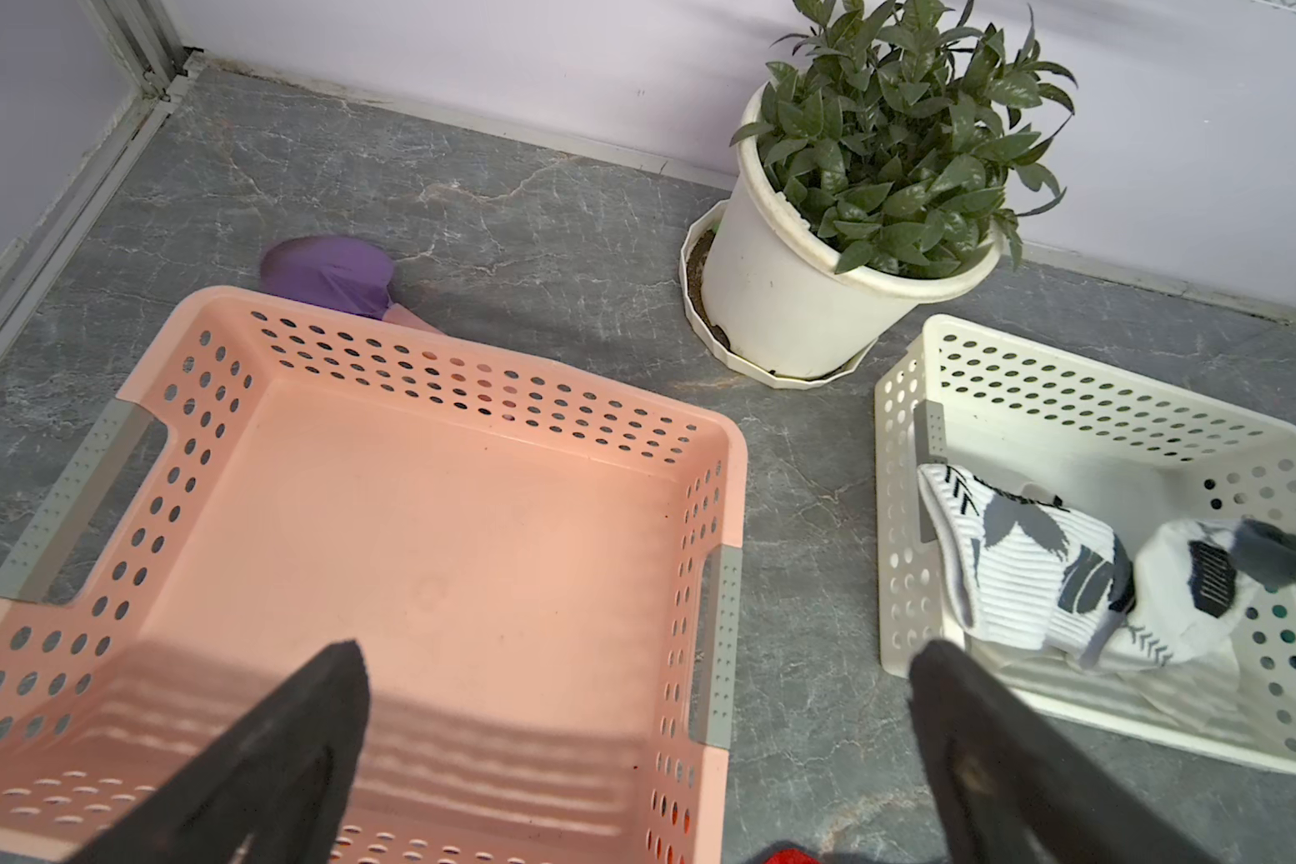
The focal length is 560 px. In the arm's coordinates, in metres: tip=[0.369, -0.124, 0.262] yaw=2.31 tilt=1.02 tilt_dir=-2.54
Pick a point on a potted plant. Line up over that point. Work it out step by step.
Potted plant: at (883, 141)
Where the gripper would land: (529, 700)
Error right in the image ≈ 0.164 m
Error up in the image ≈ 0.254 m
Image right, in the arm's axes = (cos(yaw), sin(yaw)) = (cos(2.31), sin(2.31)) = (-0.674, 0.739)
Image up, in the arm's axes = (-sin(yaw), cos(yaw)) = (-0.739, -0.674)
Move = error right × image right + error up × image up = 0.164 × (-0.674, 0.739) + 0.254 × (-0.739, -0.674) = (-0.298, -0.050) m
Target = tip + move = (0.369, -0.124) + (-0.298, -0.050) = (0.071, -0.174) m
Distance to move = √((-0.298)² + (-0.050)²) = 0.302 m
Lined up before moving (within 0.02 m)? 0.302 ≥ 0.02, so no
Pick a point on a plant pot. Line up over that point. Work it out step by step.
Plant pot: at (795, 314)
Where the gripper would land: (529, 700)
Error right in the image ≈ 0.142 m
Error up in the image ≈ 0.196 m
Image right, in the arm's axes = (cos(yaw), sin(yaw)) = (cos(2.31), sin(2.31)) = (-0.674, 0.739)
Image up, in the arm's axes = (-sin(yaw), cos(yaw)) = (-0.739, -0.674)
Move = error right × image right + error up × image up = 0.142 × (-0.674, 0.739) + 0.196 × (-0.739, -0.674) = (-0.241, -0.027) m
Target = tip + move = (0.369, -0.124) + (-0.241, -0.027) = (0.128, -0.151) m
Distance to move = √((-0.241)² + (-0.027)²) = 0.243 m
Lined up before moving (within 0.02 m)? 0.243 ≥ 0.02, so no
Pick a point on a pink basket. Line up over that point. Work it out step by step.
Pink basket: at (450, 501)
Where the gripper would land: (529, 700)
Error right in the image ≈ -0.056 m
Error up in the image ≈ 0.097 m
Image right, in the arm's axes = (cos(yaw), sin(yaw)) = (cos(2.31), sin(2.31)) = (-0.674, 0.739)
Image up, in the arm's axes = (-sin(yaw), cos(yaw)) = (-0.739, -0.674)
Move = error right × image right + error up × image up = -0.056 × (-0.674, 0.739) + 0.097 × (-0.739, -0.674) = (-0.034, -0.107) m
Target = tip + move = (0.369, -0.124) + (-0.034, -0.107) = (0.335, -0.231) m
Distance to move = √((-0.034)² + (-0.107)²) = 0.112 m
Lined up before moving (within 0.02 m)? 0.112 ≥ 0.02, so no
